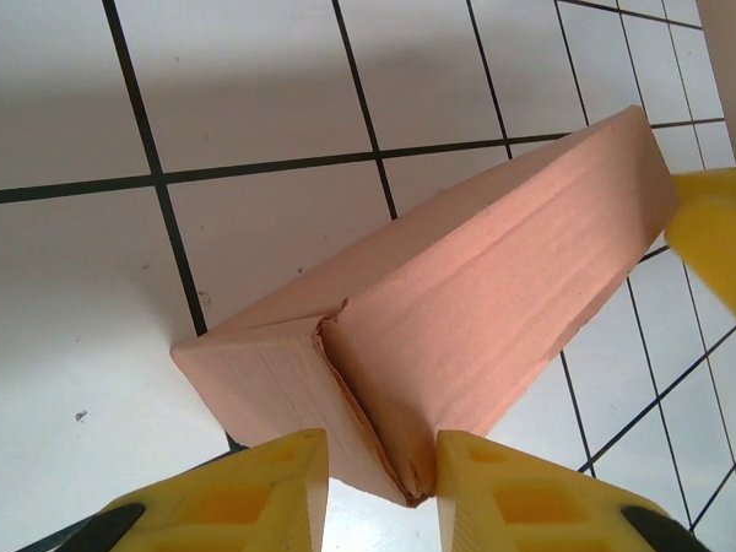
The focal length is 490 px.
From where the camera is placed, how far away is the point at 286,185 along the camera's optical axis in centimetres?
19.8

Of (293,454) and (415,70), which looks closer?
(293,454)

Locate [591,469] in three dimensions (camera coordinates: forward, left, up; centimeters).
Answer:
(29.1, -13.6, -11.7)

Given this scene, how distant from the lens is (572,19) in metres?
0.35

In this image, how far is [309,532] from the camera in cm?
7.8

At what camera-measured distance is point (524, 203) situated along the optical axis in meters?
0.12

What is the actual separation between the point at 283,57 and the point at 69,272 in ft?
0.40

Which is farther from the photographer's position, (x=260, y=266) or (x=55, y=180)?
(x=260, y=266)

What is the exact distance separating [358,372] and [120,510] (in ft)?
0.13

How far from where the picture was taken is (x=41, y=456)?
5.50 inches

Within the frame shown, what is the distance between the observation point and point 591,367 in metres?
0.31

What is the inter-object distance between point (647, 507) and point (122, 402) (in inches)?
5.76

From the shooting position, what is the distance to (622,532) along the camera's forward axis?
0.06m

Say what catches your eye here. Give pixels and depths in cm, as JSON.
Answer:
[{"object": "box", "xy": [472, 299], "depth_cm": 10.3}]

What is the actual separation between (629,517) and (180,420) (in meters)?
0.14

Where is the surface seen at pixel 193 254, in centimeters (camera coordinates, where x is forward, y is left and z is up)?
(17.3, 6.2, 0.8)

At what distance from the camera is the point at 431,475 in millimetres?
89

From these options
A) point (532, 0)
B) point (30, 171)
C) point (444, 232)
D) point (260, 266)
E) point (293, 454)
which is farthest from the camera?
point (532, 0)
